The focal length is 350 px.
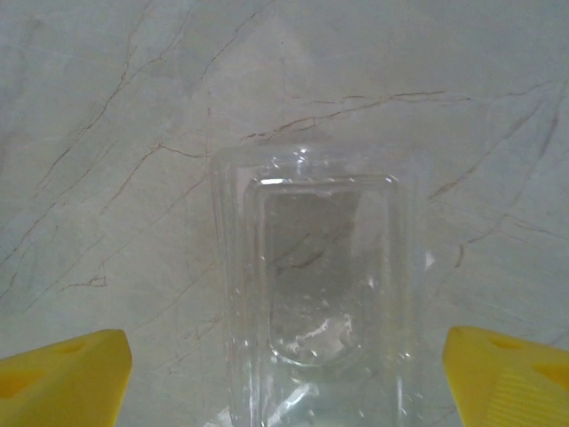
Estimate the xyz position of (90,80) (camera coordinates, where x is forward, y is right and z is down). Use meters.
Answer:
(0.135, -0.074, -0.052)

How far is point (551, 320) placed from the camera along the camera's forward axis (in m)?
0.146

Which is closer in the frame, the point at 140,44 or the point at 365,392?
the point at 140,44

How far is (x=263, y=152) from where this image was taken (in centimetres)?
13.8

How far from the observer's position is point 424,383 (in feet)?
0.499

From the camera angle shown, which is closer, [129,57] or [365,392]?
[129,57]

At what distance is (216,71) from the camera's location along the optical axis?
0.133 m

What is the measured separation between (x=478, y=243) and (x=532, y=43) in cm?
7.7

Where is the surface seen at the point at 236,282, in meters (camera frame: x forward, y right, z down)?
(0.147, -0.018, 0.028)

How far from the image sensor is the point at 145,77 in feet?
0.441

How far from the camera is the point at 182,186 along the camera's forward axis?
14.1 centimetres

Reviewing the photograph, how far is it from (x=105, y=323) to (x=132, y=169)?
6.9 centimetres

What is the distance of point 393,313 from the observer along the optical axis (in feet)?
0.483

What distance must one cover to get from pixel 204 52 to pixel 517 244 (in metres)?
0.146

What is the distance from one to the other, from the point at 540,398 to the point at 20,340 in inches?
7.39

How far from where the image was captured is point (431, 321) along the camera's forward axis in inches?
5.80

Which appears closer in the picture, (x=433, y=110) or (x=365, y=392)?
(x=433, y=110)

